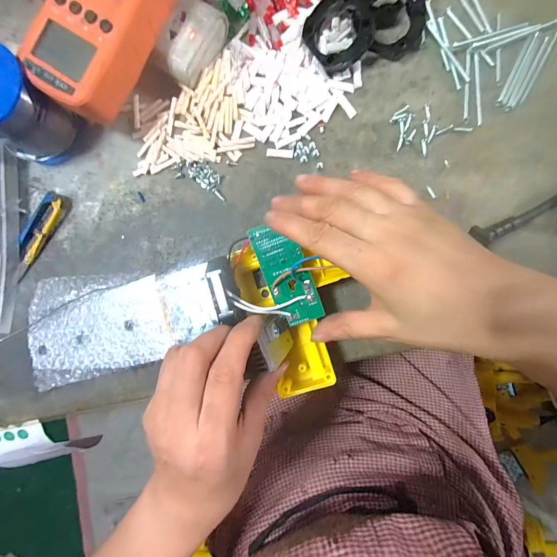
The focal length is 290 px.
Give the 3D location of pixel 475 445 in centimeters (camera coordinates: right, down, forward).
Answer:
(24.8, 21.0, 36.3)

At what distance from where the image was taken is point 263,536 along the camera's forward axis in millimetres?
314

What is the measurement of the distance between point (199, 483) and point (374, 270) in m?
0.153

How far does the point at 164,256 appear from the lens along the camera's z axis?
0.259m

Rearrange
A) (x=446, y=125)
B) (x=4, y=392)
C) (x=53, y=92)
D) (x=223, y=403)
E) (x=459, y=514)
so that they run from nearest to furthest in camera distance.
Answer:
(x=223, y=403)
(x=53, y=92)
(x=446, y=125)
(x=4, y=392)
(x=459, y=514)

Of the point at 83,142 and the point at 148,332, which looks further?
the point at 83,142

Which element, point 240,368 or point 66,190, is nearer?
point 240,368

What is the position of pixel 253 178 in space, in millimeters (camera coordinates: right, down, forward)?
(-22, -88, 255)

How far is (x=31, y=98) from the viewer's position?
0.228 meters

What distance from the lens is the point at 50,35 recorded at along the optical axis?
214 millimetres

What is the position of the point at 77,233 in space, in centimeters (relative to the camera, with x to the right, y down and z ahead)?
(-18.1, -4.1, 26.8)

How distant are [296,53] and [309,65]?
16 mm

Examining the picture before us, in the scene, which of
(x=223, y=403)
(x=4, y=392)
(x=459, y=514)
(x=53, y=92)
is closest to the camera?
(x=223, y=403)

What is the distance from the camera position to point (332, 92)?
0.807 feet

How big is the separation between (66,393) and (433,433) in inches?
15.74

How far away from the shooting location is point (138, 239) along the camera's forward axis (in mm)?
262

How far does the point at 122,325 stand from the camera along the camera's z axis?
0.234m

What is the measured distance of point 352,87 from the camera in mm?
245

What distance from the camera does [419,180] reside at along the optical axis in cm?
23.8

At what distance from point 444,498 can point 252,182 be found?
37.4 cm

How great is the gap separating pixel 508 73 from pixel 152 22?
0.285m

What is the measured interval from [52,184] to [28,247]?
61 mm

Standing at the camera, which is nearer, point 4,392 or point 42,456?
point 4,392
